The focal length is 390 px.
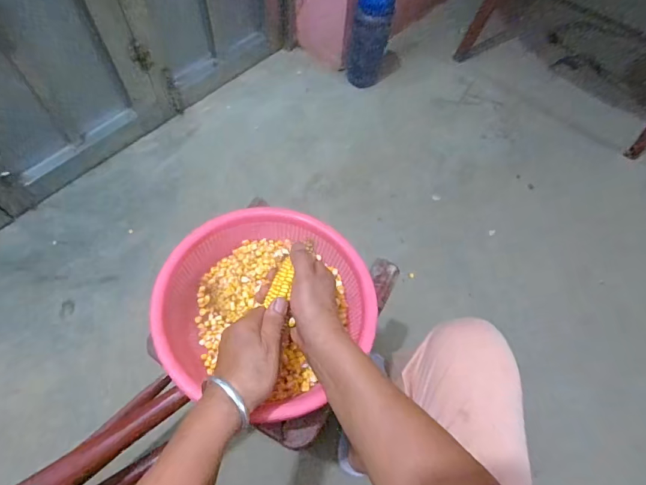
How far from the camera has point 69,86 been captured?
37.14 inches

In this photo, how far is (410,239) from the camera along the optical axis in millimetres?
1076

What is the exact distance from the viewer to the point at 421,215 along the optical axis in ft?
3.658

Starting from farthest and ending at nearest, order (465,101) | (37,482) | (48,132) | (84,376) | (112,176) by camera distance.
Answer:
(465,101) → (112,176) → (48,132) → (84,376) → (37,482)

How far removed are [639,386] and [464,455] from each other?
3.460 ft

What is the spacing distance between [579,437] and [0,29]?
62.54 inches

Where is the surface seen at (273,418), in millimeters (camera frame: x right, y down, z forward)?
(-55, 191, 423)

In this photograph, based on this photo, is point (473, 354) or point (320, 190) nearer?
point (473, 354)

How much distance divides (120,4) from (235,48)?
420mm

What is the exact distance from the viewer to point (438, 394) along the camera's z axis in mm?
486

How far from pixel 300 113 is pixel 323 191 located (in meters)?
0.296

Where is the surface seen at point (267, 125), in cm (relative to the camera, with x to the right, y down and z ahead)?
(-17.8, -37.5, 122.2)

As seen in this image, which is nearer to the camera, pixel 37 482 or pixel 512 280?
pixel 37 482

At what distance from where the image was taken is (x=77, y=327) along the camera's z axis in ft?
2.912

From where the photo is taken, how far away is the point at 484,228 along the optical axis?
3.616ft

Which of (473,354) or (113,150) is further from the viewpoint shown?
(113,150)

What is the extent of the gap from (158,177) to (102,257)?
0.922ft

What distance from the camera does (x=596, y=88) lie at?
1321mm

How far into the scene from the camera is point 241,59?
1288 millimetres

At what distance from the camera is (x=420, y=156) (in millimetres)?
1229

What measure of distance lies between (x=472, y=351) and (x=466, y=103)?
1.024m

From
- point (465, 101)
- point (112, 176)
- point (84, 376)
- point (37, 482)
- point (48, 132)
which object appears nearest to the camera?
point (37, 482)

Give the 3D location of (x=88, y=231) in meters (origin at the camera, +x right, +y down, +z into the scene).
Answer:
(-0.640, -0.031, 1.010)
